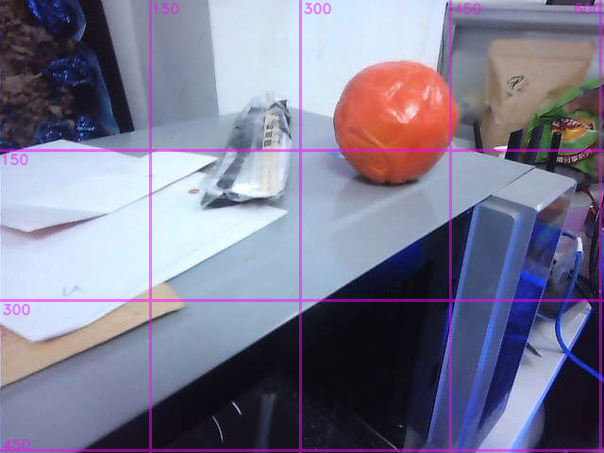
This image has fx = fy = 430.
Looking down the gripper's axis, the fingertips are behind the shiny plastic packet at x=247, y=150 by 22.5 centimetres.
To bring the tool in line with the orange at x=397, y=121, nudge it right.
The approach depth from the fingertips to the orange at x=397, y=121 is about 17.5 centimetres.
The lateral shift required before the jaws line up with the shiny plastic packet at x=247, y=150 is 3.7 centimetres to the left.
